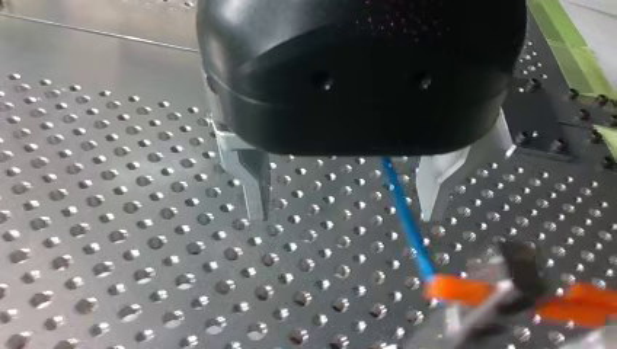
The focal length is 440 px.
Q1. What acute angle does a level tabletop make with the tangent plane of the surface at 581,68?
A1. roughly 0 degrees

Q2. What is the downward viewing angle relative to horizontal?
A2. roughly 46 degrees

